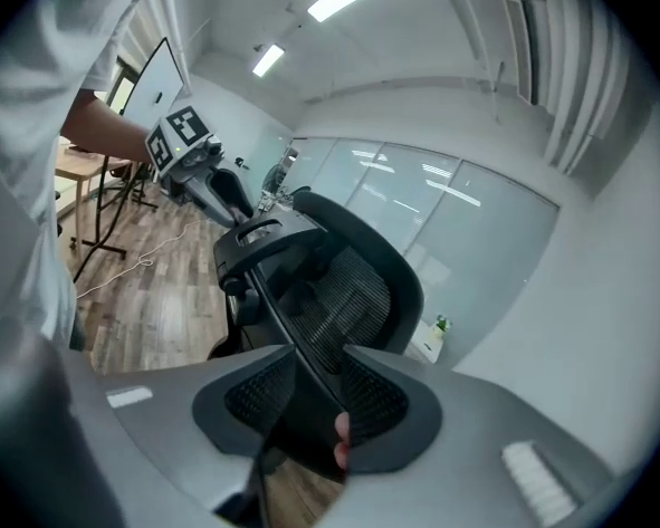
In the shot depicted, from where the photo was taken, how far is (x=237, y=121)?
2931 millimetres

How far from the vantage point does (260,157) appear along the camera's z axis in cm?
374.4

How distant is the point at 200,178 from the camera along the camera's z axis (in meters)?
0.197

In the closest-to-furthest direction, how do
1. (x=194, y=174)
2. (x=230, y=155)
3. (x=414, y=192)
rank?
(x=194, y=174)
(x=414, y=192)
(x=230, y=155)

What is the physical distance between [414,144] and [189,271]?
285.6cm

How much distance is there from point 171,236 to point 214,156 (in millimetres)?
2106

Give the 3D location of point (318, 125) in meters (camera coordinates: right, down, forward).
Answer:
(-0.207, -3.121, 3.188)

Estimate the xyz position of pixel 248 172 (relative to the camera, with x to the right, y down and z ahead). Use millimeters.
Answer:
(-2064, -2370, 3757)

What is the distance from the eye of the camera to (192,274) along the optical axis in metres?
1.300

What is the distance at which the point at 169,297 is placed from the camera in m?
0.953

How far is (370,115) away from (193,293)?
11.277 feet

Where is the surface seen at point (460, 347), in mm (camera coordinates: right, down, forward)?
(1134, 713, 1182)

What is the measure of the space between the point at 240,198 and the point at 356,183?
2.281 meters

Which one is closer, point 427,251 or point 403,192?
point 427,251

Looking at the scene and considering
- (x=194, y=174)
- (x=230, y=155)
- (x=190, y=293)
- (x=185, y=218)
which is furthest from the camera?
(x=230, y=155)

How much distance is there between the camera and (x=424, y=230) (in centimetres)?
157.5

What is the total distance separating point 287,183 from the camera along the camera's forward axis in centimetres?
352.9

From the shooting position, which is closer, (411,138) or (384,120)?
(411,138)

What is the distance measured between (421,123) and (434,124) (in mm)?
187

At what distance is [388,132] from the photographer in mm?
1996

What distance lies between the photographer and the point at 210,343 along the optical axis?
922mm

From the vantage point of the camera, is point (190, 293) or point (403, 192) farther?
point (403, 192)

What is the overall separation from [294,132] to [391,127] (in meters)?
3.137
